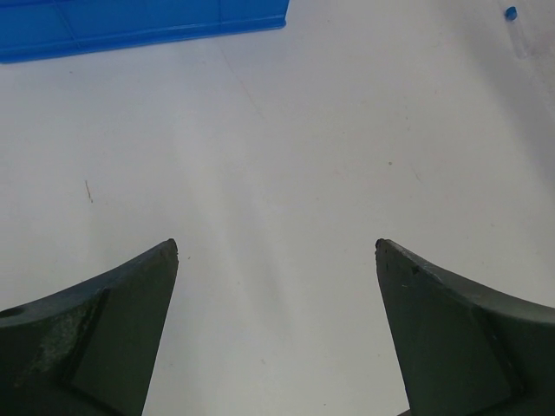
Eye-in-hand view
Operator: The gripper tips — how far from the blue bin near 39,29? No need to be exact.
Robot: I'd put it at 38 centimetres.
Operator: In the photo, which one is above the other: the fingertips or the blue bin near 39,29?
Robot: The blue bin near 39,29 appears above the fingertips in the photo.
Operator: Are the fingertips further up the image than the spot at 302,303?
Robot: Yes.
